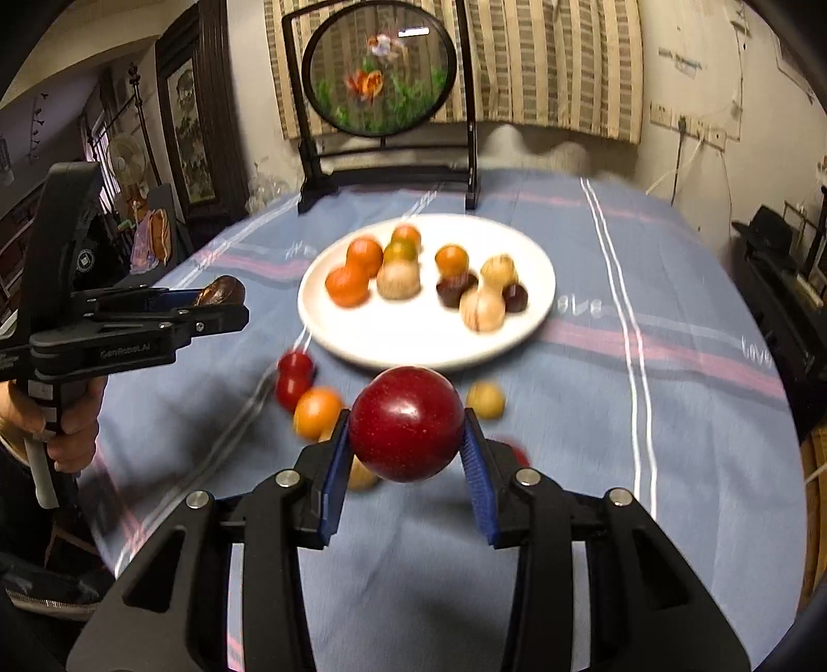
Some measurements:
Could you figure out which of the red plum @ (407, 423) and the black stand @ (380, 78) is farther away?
The black stand.

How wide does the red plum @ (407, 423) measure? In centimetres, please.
~3.6 centimetres.

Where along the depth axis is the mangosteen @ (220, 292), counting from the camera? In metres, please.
~0.179 metres.

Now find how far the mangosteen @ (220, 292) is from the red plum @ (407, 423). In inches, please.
~6.3 inches.

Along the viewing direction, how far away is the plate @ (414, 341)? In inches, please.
~10.9 inches.

